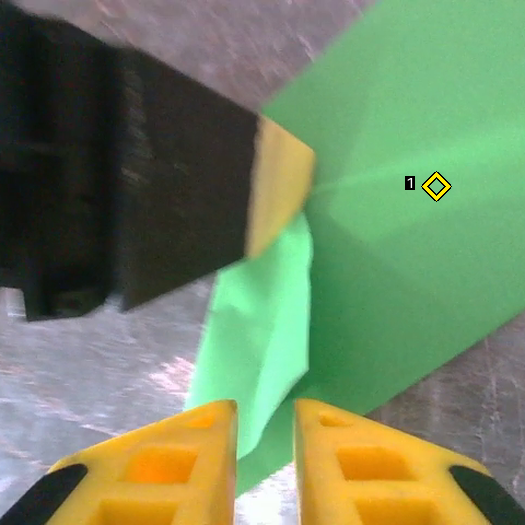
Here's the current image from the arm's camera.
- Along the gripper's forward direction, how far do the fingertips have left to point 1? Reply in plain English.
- 5.4 centimetres.
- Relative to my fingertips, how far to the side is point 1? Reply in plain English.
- Probably 5.0 centimetres right.
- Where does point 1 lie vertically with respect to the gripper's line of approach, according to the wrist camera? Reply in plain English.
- Shift 3.7 centimetres up to line up.
